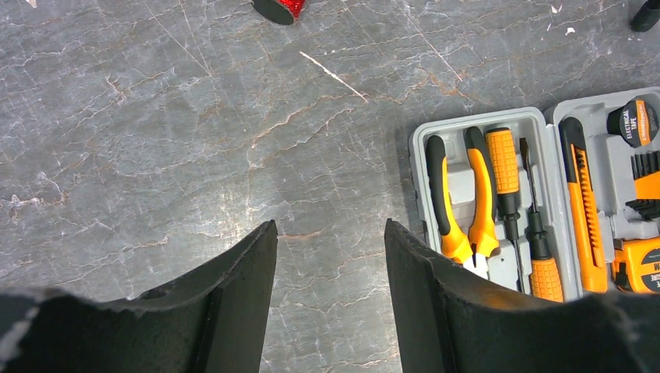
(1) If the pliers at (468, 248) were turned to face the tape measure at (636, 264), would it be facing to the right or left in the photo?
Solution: right
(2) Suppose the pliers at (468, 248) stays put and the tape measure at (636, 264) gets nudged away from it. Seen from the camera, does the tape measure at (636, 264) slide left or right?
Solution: right
